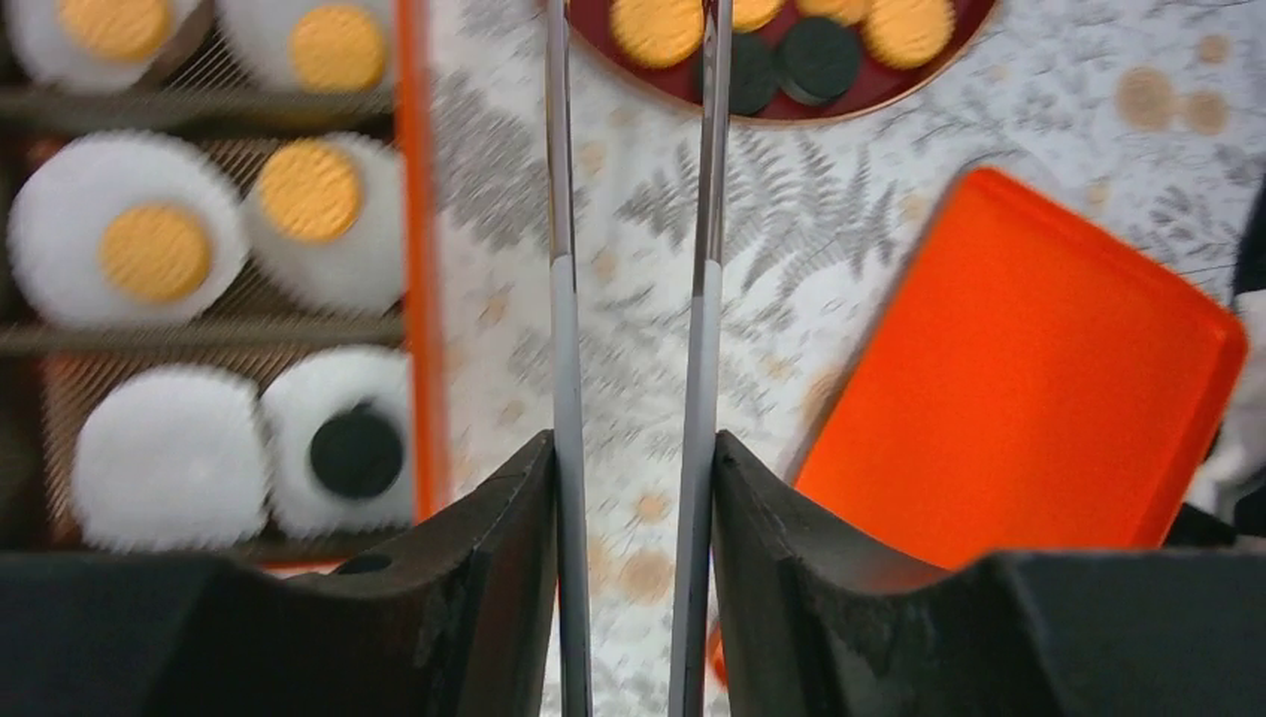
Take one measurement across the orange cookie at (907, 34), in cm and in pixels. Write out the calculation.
Actual span ~ 5.0 cm
Edges: (863, 34), (951, 34)
Span in the image = 951 - 863 = 88 px
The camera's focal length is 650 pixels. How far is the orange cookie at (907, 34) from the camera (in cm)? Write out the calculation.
Distance from the camera = focal length * actual span / span in the image = 650 * 5.0 / 88 = 36.9 cm
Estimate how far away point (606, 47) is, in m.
0.34
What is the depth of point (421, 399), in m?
0.29
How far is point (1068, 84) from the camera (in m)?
0.38
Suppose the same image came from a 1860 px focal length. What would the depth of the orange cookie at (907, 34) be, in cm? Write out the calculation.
Distance from the camera = focal length * actual span / span in the image = 1860 * 5.0 / 88 = 105.7 cm
